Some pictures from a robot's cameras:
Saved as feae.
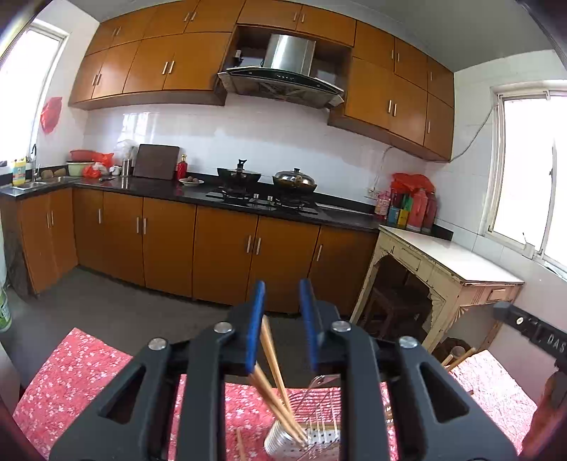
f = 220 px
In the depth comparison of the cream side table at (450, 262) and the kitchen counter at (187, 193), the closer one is the cream side table.
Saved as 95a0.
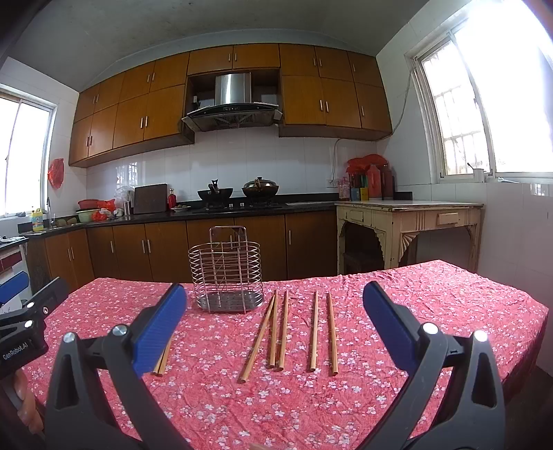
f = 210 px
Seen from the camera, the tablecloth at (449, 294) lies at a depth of 0.36 m.
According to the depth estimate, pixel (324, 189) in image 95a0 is 2.12 m from the camera.
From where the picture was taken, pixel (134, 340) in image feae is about 0.88 m away.
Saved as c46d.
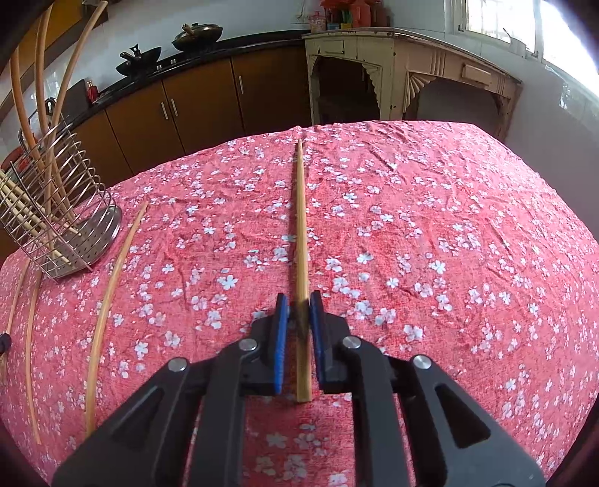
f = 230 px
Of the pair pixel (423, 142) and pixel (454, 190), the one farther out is pixel (423, 142).
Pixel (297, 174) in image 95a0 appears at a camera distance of 2.08 m.
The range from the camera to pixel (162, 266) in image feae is 1.29 m.
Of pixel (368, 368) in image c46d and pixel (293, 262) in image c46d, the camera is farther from pixel (293, 262) in image c46d.
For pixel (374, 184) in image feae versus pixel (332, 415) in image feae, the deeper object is pixel (374, 184) in image feae.
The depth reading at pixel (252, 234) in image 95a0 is 1.55 m.
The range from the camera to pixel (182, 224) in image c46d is 0.18 m.
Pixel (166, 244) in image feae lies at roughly 1.24 m from the camera.
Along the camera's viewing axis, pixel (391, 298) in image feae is 1.10 m out.
